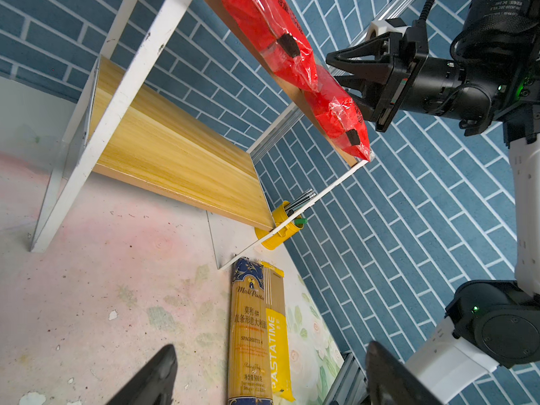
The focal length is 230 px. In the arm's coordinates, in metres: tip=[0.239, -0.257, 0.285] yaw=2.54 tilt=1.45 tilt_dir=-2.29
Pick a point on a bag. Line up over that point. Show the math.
Bag: pixel (263, 16)
Where the gripper would land: below the image
Offset right in the image ≈ -0.079 m
Offset up in the image ≈ 0.134 m
Image right, in the arm's axes = (cos(yaw), sin(yaw)) = (cos(2.54), sin(2.54)) = (-0.824, 0.566)
Image up, in the arm's axes = (-sin(yaw), cos(yaw)) = (-0.566, -0.824)
Move = offset right · image right + offset up · image up = -0.079 · (-0.824, 0.566) + 0.134 · (-0.566, -0.824) = (-0.011, -0.155) m
New position = tip + move = (0.239, -0.257) + (-0.011, -0.155) = (0.228, -0.412) m
Distance to move = √((-0.011)² + (-0.155)²) = 0.155 m
Lined up before moving (within 0.02 m)? 0.155 ≥ 0.02, so no
